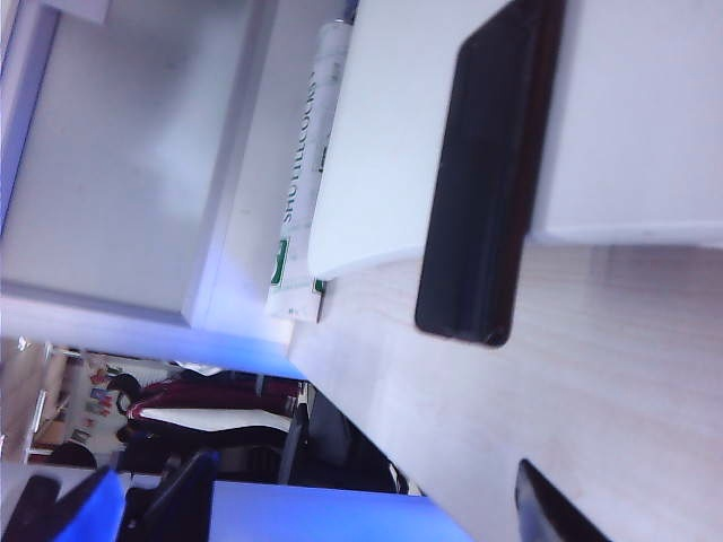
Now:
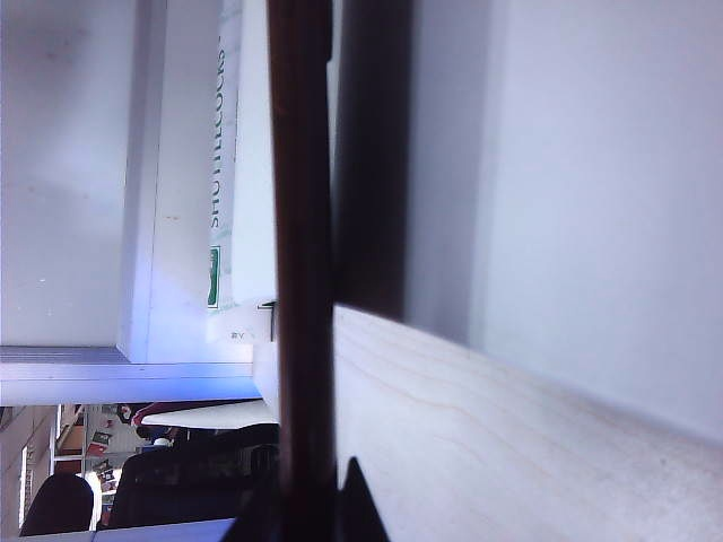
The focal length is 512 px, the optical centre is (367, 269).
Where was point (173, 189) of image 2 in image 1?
[250, 188]
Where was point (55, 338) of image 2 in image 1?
[133, 297]
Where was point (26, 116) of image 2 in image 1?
[142, 112]
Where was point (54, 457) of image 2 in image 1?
[30, 449]
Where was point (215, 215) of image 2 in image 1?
[288, 212]
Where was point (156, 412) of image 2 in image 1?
[157, 407]
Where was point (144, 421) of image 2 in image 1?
[143, 414]
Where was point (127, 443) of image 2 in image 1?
[105, 445]
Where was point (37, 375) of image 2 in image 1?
[115, 325]
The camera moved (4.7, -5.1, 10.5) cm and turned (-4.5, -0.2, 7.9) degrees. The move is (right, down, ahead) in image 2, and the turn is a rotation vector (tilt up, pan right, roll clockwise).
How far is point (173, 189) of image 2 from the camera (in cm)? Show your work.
Match in image 1: (250, 188)
Lens distortion: small
With the camera's turn undone = (250, 188) rotated by (4.5, 0.2, -7.9) degrees = (237, 163)
Parallax in x = 237 - 173 = 64 px
Pixels from centre = 237 - 367 = -130 px
Depth = (focal length × move right - pixels from centre × move ahead) / parallax = (512 × 4.7 - (-130) × 10.5) / 64 = (2406.4 - (-1365)) / 64 = 3771.4 / 64 = 58.9 cm
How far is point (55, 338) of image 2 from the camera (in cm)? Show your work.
Match in image 1: (133, 297)
Lens distortion: small
With the camera's turn undone = (133, 297) rotated by (4.5, 0.2, -7.9) degrees = (139, 288)
Parallax in x = 139 - 55 = 84 px
Pixels from centre = 139 - 367 = -228 px
Depth = (focal length × move right - pixels from centre × move ahead) / parallax = (512 × 4.7 - (-228) × 10.5) / 84 = (2406.4 - (-2394)) / 84 = 4800.4 / 84 = 57.1 cm
